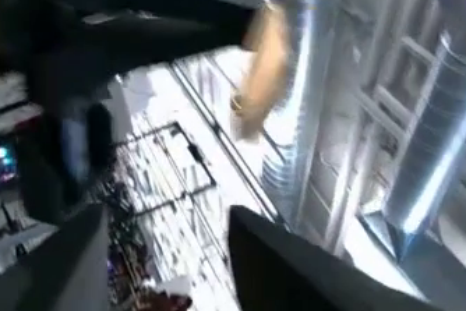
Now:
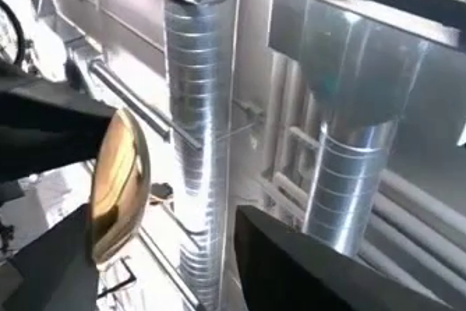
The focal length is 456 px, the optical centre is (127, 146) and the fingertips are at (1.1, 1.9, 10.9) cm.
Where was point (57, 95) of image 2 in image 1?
out of view
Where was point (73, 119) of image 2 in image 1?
[229, 11]
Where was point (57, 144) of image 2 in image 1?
[204, 34]
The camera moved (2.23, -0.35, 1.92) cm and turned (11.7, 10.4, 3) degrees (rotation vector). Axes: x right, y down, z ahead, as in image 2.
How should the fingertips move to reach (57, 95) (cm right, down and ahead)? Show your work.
Same point in image 1: out of view, so can't triangulate
Depth by eye ~ 14.7 cm
Right of the camera = (x - centre x) * depth / focal length = (57 - 127) * 14.7 / 456 = -2.3 cm
Down from the camera = (y - centre y) * depth / focal length = (95 - 146) * 14.7 / 456 = -1.6 cm
From the fingertips = (right, down, depth) - fingertips = (-2.3, -1.6, 14.7) - (1.1, 1.9, 10.9) = (-3.4, -3.5, 3.8) cm
Between the fingers? no
